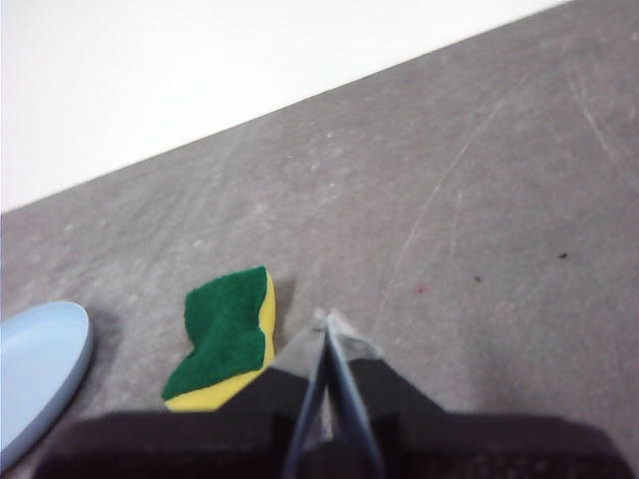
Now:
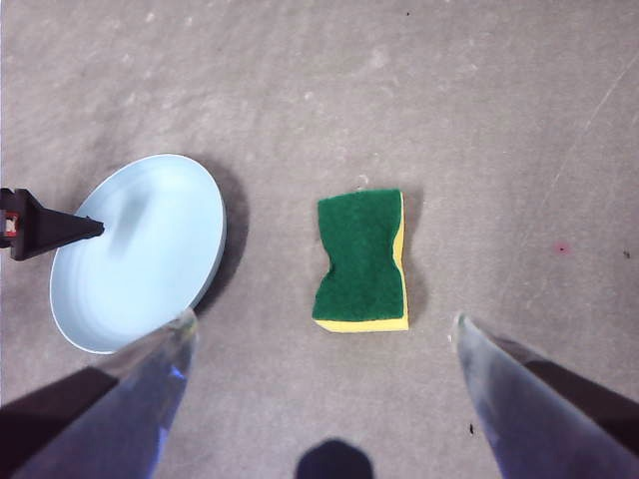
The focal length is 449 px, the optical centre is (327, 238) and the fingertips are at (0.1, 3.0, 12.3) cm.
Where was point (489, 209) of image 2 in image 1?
[354, 278]
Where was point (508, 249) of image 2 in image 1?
[373, 303]
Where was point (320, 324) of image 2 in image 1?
[173, 409]
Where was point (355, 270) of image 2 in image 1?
[215, 337]
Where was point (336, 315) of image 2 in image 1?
[189, 385]
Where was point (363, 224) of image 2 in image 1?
[227, 297]
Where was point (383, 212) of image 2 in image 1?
[248, 284]
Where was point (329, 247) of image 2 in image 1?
[194, 335]
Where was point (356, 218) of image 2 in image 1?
[221, 294]
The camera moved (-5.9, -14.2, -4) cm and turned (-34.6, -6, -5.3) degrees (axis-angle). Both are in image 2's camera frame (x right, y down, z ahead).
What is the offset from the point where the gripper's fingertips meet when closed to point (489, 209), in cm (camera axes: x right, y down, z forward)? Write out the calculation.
Match in image 1: (354, 278)
Lens distortion: small
Corrected for the turn = (354, 278) rotated by (34.6, 6, 5.3) degrees = (420, -12)
Parallax in y = -12 - 209 = -221 px
Pixels from centre = -12 - 238 = -250 px
Depth = (focal length * move down - pixels from centre * move ahead) / parallax = (449 * (-14.2) - (-250) * (-4)) / (-221) = (-6375.8 - 1000) / (-221) = -7375.8 / (-221) = 33.4 cm
Right of the camera = (x - centre x) * depth / focal length = (489 - 327) * 33.4 / 449 = 12.1 cm
Down from the camera = (y - centre y) * depth / focal length = (209 - 238) * 33.4 / 449 = -2.2 cm
From the fingertips = (right, down, depth) - fingertips = (12.1, -2.2, 33.4) - (0.1, 3.0, 12.3) = (12.0, -5.2, 21.1) cm
Between the fingers? no
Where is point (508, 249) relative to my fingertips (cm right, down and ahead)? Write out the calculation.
Match in image 1: (373, 303)
Lens distortion: small
Corrected for the turn = (373, 303) rotated by (34.6, 6, 5.3) degrees = (437, 22)
Parallax in y = 22 - 249 = -227 px
Pixels from centre = 22 - 238 = -216 px
Depth = (focal length * move down - pixels from centre * move ahead) / parallax = (449 * (-14.2) - (-216) * (-4)) / (-227) = (-6375.8 - 864) / (-227) = -7239.8 / (-227) = 31.9 cm
Right of the camera = (x - centre x) * depth / focal length = (508 - 327) * 31.9 / 449 = 12.9 cm
Down from the camera = (y - centre y) * depth / focal length = (249 - 238) * 31.9 / 449 = 0.8 cm
From the fingertips = (right, down, depth) - fingertips = (12.9, 0.8, 31.9) - (0.1, 3.0, 12.3) = (12.8, -2.2, 19.6) cm
Between the fingers? no
